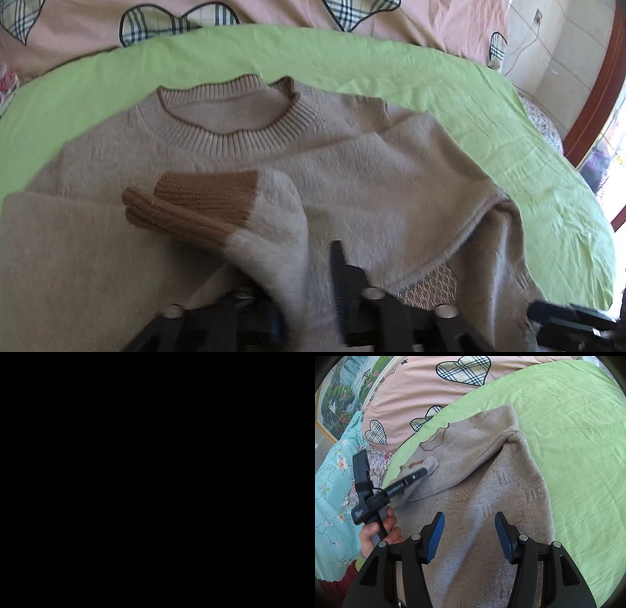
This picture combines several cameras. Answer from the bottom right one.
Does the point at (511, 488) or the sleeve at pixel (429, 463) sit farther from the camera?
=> Looks like the sleeve at pixel (429, 463).
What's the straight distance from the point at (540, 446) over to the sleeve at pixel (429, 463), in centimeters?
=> Looks like 22.9 centimeters.
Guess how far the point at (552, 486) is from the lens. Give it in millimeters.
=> About 121 millimeters.
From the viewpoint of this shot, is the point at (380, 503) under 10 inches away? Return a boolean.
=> True
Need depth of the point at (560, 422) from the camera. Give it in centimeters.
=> I'd say 14.6 centimeters.
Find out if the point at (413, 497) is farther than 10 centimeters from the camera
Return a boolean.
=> True
